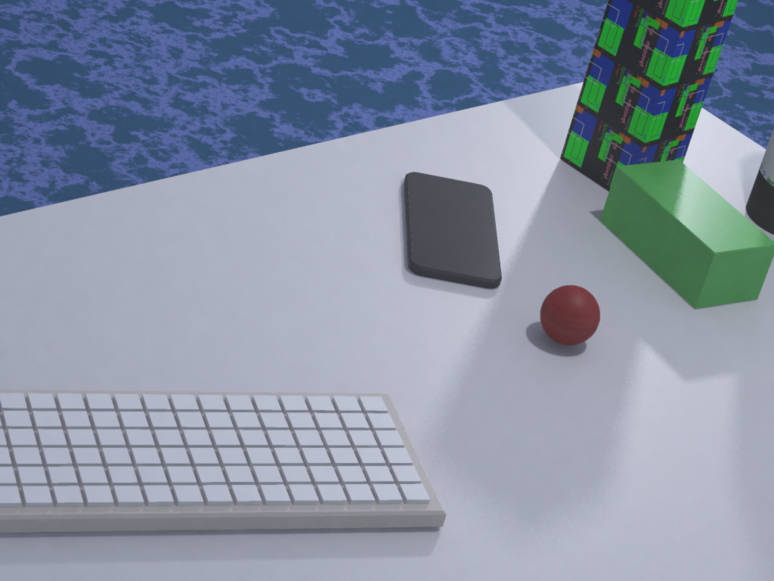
the phone seen at (x=451, y=231) observed depth: 177 cm.
camera-to-box seen at (x=688, y=233) distance: 177 cm.
straight-line distance the phone seen at (x=451, y=231) to pixel (x=4, y=92): 159 cm.
pixel (x=616, y=130) camera range: 188 cm.
distance camera to pixel (x=335, y=434): 149 cm.
which nearer the ball seen at (x=570, y=315) vs pixel (x=579, y=68): The ball seen at (x=570, y=315).
